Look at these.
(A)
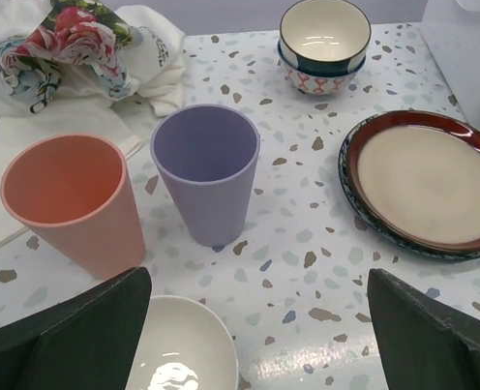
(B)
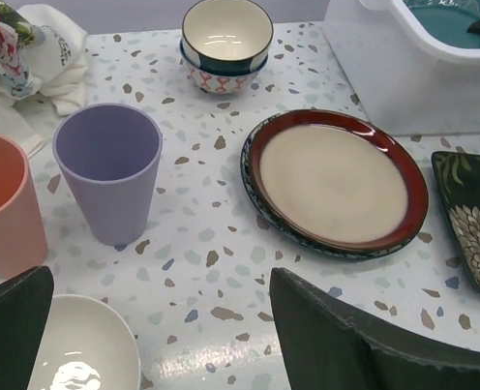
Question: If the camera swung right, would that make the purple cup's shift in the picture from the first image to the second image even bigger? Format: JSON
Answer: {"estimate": "yes"}

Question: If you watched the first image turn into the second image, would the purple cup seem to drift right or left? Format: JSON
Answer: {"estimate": "left"}

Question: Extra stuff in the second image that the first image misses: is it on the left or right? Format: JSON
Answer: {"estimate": "right"}

